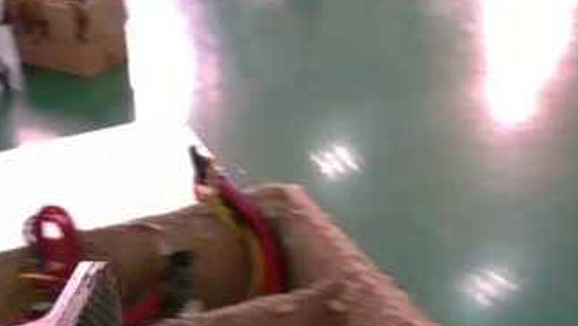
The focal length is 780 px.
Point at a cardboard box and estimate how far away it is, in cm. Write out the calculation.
Pixel: (63, 11)
Endpoints: (4, 11), (125, 38)
Size in the image = √((125 − 4)² + (38 − 11)²) = 124 px
True size ≈ 46.2 cm
Distance = focal length × true size ÷ size in the image = 780 × 46.2 ÷ 124 = 290.6 cm
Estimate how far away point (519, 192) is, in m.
2.53
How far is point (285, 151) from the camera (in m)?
2.70
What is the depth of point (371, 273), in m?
0.47
